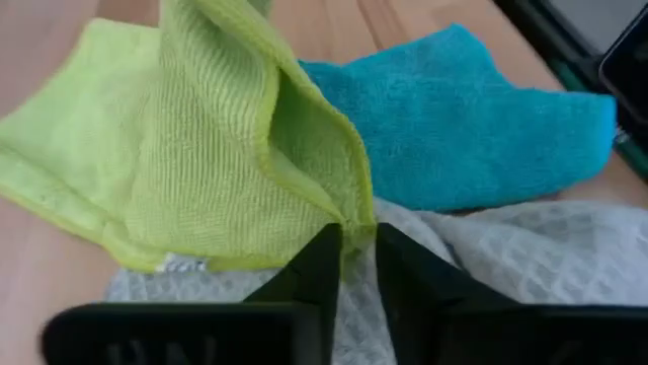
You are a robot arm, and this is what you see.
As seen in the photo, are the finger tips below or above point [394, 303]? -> above
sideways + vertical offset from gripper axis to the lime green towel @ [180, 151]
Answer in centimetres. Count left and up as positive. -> (6.5, 2.6)
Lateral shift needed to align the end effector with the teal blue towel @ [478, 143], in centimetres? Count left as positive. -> -6.4
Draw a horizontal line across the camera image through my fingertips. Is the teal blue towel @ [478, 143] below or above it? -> above
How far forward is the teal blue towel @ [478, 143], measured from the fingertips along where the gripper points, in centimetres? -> 6.2
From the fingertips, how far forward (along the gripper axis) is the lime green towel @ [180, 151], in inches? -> 0.9
